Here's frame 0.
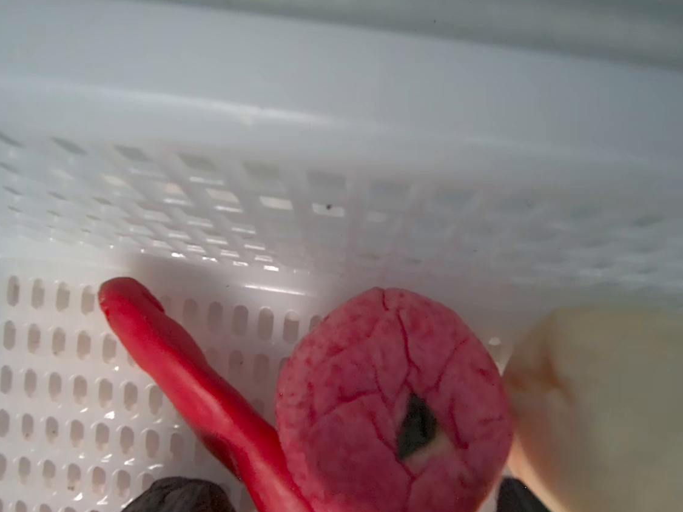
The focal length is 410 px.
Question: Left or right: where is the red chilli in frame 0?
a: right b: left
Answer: b: left

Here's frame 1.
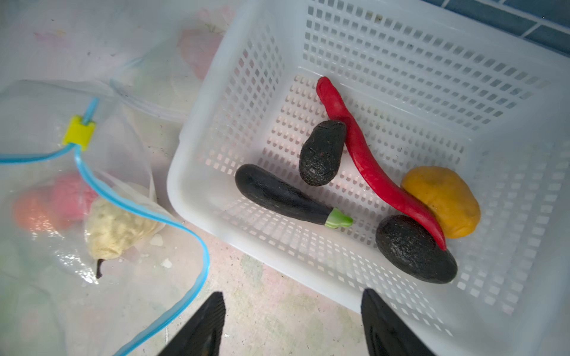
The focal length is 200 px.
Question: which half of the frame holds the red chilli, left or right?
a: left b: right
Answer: b: right

